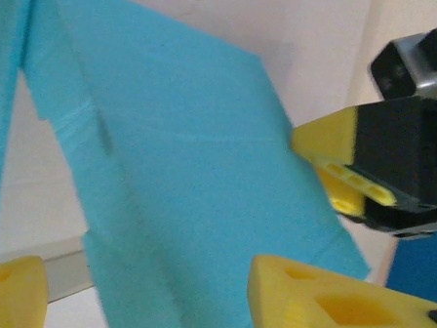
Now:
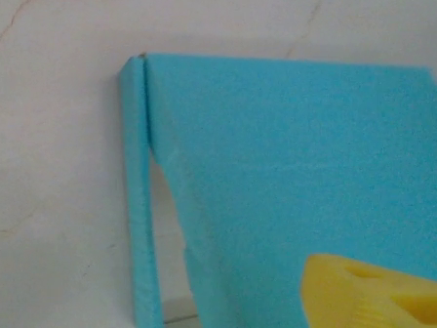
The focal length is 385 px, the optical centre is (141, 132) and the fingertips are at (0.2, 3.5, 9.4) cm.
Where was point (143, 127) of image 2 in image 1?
[19, 46]
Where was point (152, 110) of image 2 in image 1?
[35, 31]
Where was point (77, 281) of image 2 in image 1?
out of view
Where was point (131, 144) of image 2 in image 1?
out of view
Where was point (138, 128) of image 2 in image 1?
[11, 45]
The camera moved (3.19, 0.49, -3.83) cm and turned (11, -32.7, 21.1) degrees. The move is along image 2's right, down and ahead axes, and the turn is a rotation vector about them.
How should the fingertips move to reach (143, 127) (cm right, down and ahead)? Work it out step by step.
Match in image 1: (19, 46)
Lens distortion: small
Corrected for the turn = (19, 46) rotated by (-11, 32.7, -21.1) degrees = (232, 130)
Shift in x = 232 - 143 = 89 px
Pixels from centre = 232 - 141 = 91 px
Depth = (focal length * move right - pixels from centre * move ahead) / shift = (385 * 3.19 - 91 * (-3.83)) / 89 = (1228.15 - (-348.53)) / 89 = 1576.68 / 89 = 17.7 cm
Right of the camera = (x - centre x) * depth / focal length = (143 - 141) * 17.7 / 385 = 0.1 cm
Down from the camera = (y - centre y) * depth / focal length = (127 - 132) * 17.7 / 385 = -0.2 cm
Offset = (right, down, depth) - fingertips = (0.1, -0.2, 17.7) - (0.2, 3.5, 9.4) = (-0.1, -3.7, 8.3) cm
Between the fingers? no
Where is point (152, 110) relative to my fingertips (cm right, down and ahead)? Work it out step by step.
Match in image 1: (35, 31)
Lens distortion: small
Corrected for the turn = (35, 31) rotated by (-11, 32.7, -21.1) degrees = (241, 111)
Shift in x = 241 - 152 = 89 px
Pixels from centre = 241 - 141 = 100 px
Depth = (focal length * move right - pixels from centre * move ahead) / shift = (385 * 3.19 - 100 * (-3.83)) / 89 = (1228.15 - (-383)) / 89 = 1611.15 / 89 = 18.1 cm
Right of the camera = (x - centre x) * depth / focal length = (152 - 141) * 18.1 / 385 = 0.5 cm
Down from the camera = (y - centre y) * depth / focal length = (110 - 132) * 18.1 / 385 = -1.0 cm
Offset = (right, down, depth) - fingertips = (0.5, -1.0, 18.1) - (0.2, 3.5, 9.4) = (0.3, -4.5, 8.7) cm
Between the fingers? no
